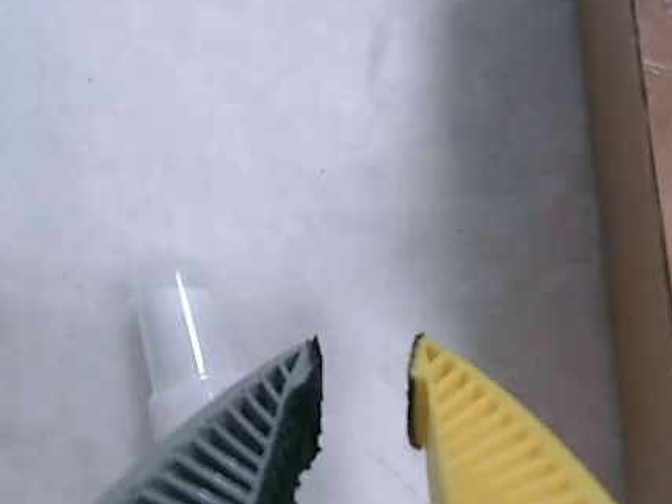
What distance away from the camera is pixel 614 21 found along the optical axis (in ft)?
0.42

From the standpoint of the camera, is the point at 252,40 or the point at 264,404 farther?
the point at 252,40

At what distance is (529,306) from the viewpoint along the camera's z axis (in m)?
0.16

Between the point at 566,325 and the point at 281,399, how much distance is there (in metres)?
0.07

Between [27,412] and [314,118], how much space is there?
9.7 cm

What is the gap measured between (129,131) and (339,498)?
0.10 meters

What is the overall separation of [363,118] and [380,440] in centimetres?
7.6

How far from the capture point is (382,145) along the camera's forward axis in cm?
17.1

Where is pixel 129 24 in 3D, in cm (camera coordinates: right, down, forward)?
(-5.3, -5.8, 18.7)

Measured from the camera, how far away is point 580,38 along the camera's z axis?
0.550 feet

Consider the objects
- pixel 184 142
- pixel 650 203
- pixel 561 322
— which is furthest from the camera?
pixel 184 142

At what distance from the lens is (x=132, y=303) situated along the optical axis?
17.3cm

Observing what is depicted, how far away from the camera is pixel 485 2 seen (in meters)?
0.17

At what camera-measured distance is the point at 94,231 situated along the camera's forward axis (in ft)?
0.58

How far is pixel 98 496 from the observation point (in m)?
0.17

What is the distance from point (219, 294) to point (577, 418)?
86 millimetres

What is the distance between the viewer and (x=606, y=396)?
152 mm

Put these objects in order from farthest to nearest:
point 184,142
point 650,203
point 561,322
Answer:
point 184,142 → point 561,322 → point 650,203

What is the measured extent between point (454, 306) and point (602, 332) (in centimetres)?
3.3

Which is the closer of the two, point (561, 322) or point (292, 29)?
point (561, 322)

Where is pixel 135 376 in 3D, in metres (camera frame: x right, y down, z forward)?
(-0.047, 0.029, 0.169)

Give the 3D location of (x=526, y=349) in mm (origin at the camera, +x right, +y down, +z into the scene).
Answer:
(43, 22, 157)

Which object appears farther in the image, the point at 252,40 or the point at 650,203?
the point at 252,40
